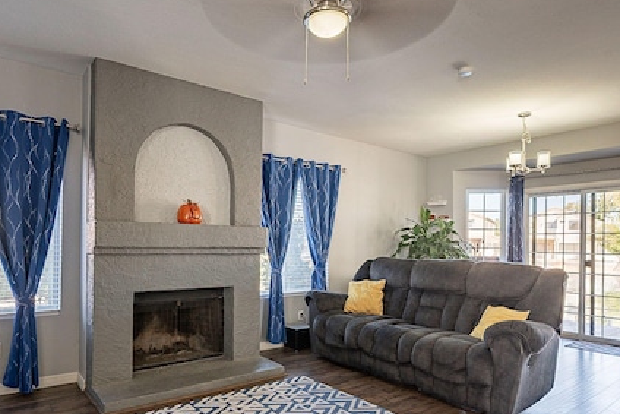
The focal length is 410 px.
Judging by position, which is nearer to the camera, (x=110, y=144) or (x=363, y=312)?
(x=110, y=144)

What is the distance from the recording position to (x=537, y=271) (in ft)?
12.3

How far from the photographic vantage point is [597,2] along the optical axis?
8.65 ft

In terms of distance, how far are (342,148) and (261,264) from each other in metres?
2.16

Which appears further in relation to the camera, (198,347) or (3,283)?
(198,347)

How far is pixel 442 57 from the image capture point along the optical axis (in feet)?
11.0

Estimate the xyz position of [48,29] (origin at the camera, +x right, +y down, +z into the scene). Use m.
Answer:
(-1.82, -1.22, 2.93)

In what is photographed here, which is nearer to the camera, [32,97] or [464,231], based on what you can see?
[32,97]

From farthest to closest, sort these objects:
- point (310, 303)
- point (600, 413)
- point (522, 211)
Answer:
point (522, 211), point (310, 303), point (600, 413)

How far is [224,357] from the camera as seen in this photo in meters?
3.97

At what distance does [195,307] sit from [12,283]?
1.52 metres

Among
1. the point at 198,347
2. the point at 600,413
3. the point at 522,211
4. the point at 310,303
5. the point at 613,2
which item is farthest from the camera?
the point at 522,211

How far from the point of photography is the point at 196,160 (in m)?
4.01

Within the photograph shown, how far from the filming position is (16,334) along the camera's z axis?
3.17 m

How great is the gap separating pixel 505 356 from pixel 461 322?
0.98 m

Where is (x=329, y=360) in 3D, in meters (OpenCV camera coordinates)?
(0.21, 1.67, 4.34)

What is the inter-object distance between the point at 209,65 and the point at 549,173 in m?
5.12

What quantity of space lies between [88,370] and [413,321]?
10.3 feet

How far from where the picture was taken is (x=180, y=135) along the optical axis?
392 centimetres

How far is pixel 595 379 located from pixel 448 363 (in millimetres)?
1879

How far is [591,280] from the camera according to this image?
19.1 ft

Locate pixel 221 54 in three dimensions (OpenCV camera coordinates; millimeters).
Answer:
(-699, -1173, 3320)

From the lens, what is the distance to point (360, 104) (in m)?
4.45
